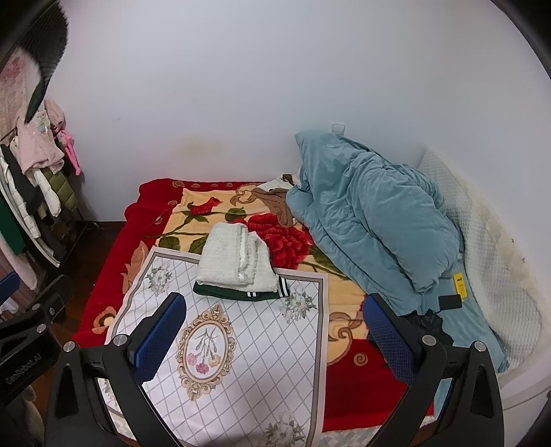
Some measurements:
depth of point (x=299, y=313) Roughly 983 millimetres
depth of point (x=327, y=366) Roughly 809 millimetres
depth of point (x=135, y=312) Roughly 918 millimetres
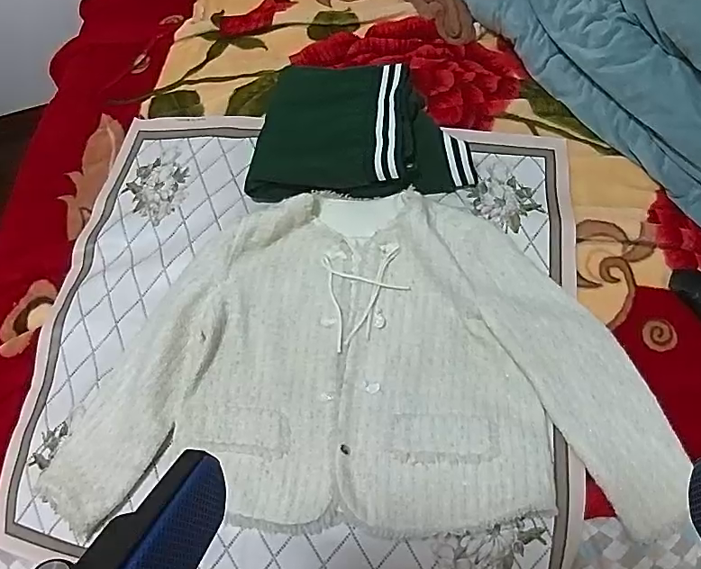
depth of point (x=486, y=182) Roughly 940 millimetres
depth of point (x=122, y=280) Roughly 930 millimetres
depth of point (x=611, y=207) Roughly 895 millimetres
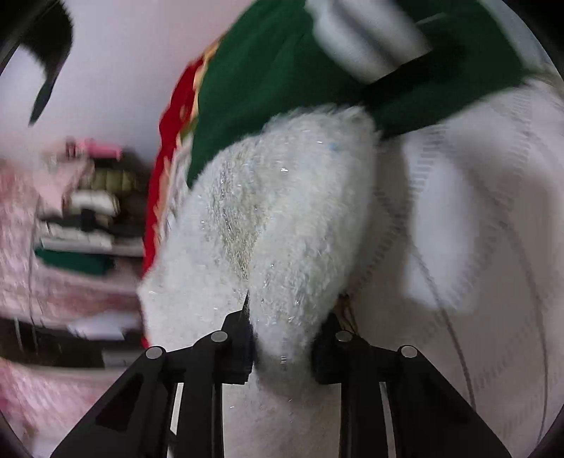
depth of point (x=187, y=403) Roughly 44 millimetres
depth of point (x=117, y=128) Roughly 1054 millimetres
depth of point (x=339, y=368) Roughly 66 millimetres
